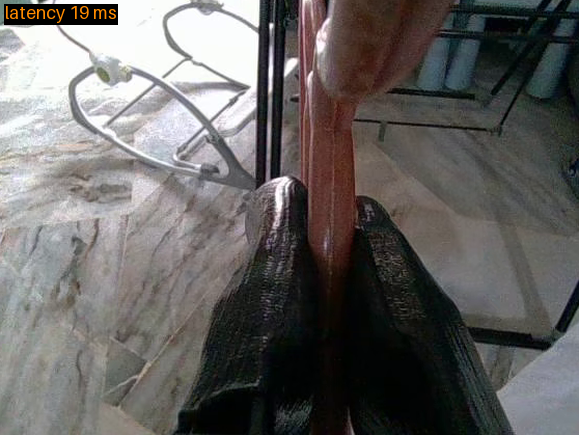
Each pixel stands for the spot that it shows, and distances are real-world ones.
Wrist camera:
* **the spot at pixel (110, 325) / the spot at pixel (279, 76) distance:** 24.2 inches
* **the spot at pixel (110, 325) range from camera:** 34.7 inches
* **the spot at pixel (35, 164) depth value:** 46.0 inches
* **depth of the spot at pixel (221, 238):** 39.8 inches
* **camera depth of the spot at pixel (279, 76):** 25.6 inches
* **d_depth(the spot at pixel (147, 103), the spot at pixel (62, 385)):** 20.1 inches
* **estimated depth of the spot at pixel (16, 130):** 49.6 inches
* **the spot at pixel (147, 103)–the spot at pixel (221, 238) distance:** 23.2 inches
